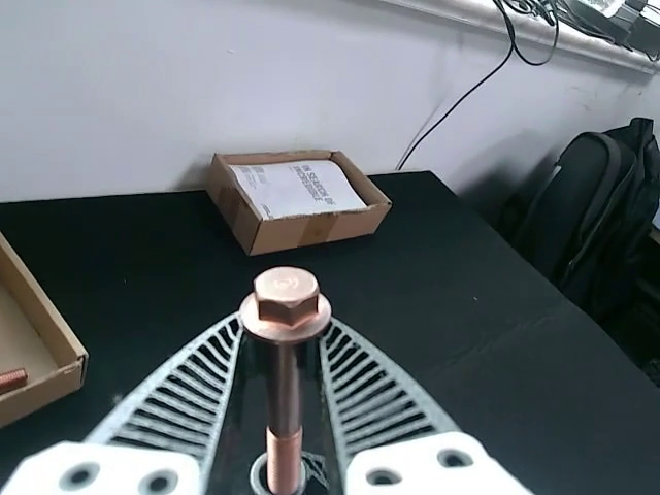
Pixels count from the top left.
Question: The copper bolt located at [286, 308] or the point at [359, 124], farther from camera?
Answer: The point at [359, 124].

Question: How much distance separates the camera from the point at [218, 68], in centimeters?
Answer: 45 cm.

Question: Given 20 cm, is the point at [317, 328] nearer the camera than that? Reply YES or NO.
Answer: YES.

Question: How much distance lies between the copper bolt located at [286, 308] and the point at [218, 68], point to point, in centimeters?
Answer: 39 cm.

